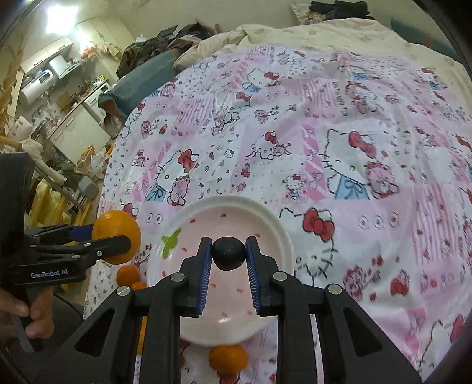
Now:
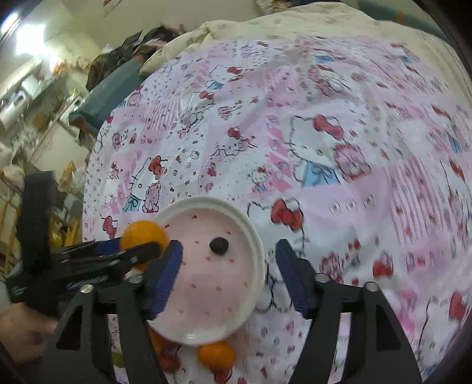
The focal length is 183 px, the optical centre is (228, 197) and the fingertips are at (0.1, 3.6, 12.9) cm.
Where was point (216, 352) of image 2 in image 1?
[230, 356]
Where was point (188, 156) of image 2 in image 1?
[222, 154]
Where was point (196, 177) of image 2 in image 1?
[229, 176]
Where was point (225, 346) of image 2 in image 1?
[239, 351]
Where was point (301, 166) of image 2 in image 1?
[334, 178]
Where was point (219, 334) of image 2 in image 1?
[234, 337]
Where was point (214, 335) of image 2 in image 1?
[231, 337]
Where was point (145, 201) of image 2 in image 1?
[171, 193]
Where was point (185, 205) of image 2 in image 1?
[214, 202]
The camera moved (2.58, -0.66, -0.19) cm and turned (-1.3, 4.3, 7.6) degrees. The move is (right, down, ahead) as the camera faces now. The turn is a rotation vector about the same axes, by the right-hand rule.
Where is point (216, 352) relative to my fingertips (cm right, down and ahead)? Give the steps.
In image 1: (230, 356)
Lens distortion: too large to triangulate
Depth by eye ≈ 13.9 cm
Right of the camera ≈ -1.2 cm
Down from the camera ≈ 16.3 cm
From the fingertips = (right, down, depth) − fingertips = (-1.2, 16.3, 13.9) − (0.1, 3.6, 12.9) = (-1.3, 12.7, 1.0) cm
Between the fingers? no
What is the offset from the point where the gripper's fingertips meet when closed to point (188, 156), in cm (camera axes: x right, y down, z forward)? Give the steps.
In image 1: (222, 154)
Lens distortion: too large to triangulate
Depth by eye ≈ 31.2 cm
Right of the camera ≈ -7.1 cm
Down from the camera ≈ -7.1 cm
From the fingertips = (right, down, depth) − fingertips = (-7.1, -7.1, 31.2) − (0.1, 3.6, 12.9) = (-7.2, -10.7, 18.3) cm
Between the fingers? no
